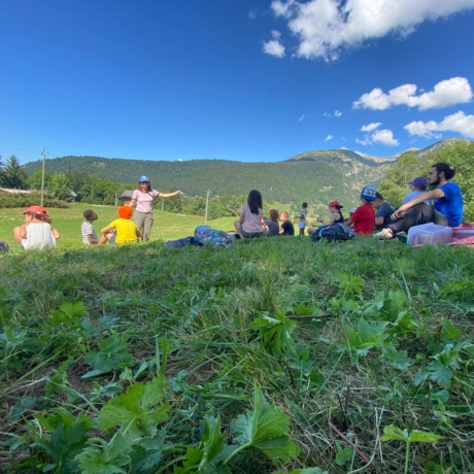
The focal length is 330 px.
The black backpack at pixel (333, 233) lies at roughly 337.0 cm from the camera.
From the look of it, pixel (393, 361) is 105.8 cm from the camera.
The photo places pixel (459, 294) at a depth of 138.0 cm.
